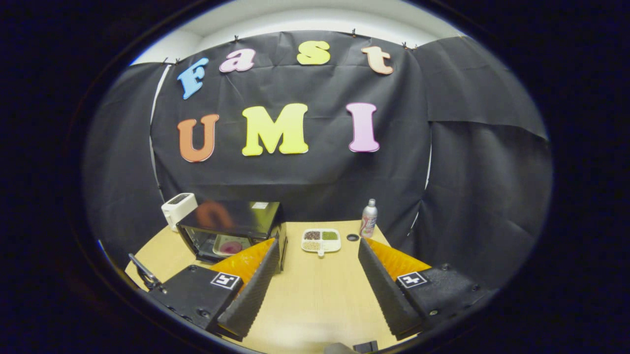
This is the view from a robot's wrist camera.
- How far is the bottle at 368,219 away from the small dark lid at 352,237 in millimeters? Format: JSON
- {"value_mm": 123}
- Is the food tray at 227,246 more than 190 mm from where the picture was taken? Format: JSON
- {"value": true}
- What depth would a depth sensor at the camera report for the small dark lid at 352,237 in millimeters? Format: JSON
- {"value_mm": 619}
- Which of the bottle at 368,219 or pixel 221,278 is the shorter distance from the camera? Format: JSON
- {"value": "pixel 221,278"}
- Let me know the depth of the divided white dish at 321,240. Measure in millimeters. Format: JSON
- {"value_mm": 599}
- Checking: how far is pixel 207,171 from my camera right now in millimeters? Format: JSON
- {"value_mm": 762}
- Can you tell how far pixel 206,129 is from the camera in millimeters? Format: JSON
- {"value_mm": 688}
